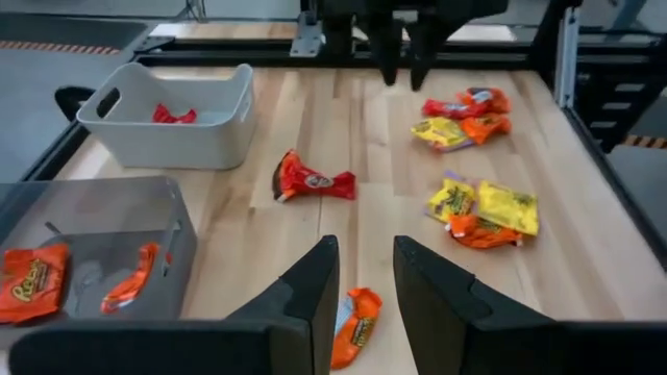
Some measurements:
Select the object farther from the gripper's fingertips: the orange packet at (35, 266) or the red packet at (297, 180). the orange packet
Is the white bin at (204, 145) at a distance of more than 20 centimetres from the gripper's fingertips, in a straight line? yes
How should the gripper move laterally to line up with the yellow packet at (505, 206): to the right or to the left? right
